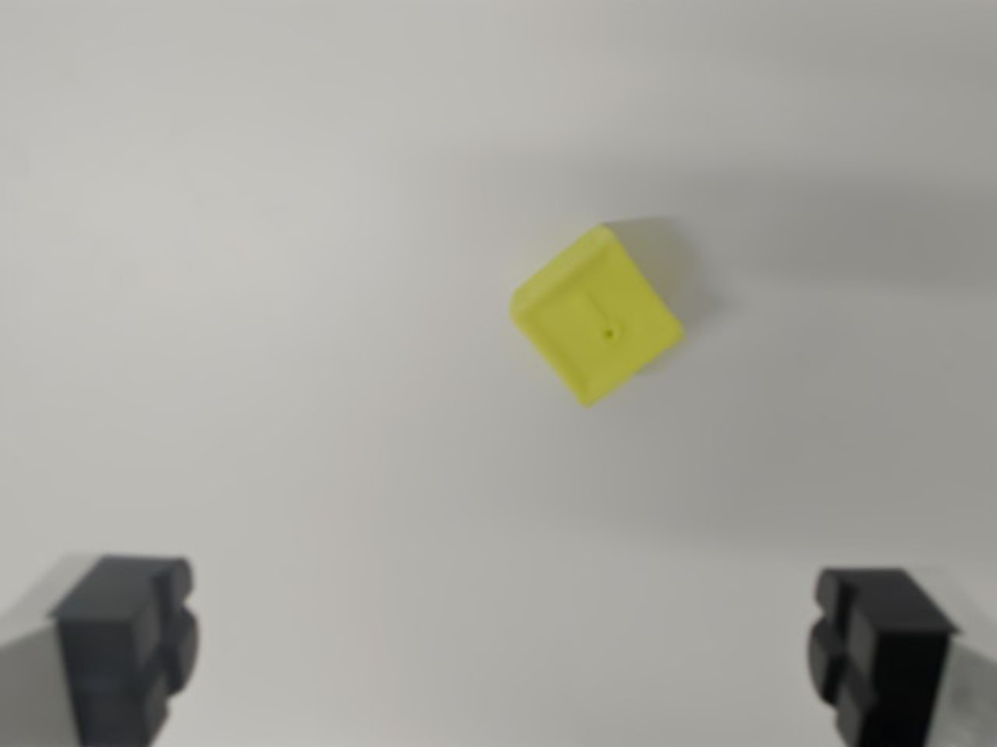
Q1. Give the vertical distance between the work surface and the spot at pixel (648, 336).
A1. ~51 mm.

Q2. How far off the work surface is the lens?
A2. ~375 mm.

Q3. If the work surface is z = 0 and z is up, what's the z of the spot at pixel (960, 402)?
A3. ~0 mm.

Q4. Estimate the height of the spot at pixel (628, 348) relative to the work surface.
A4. ~50 mm.

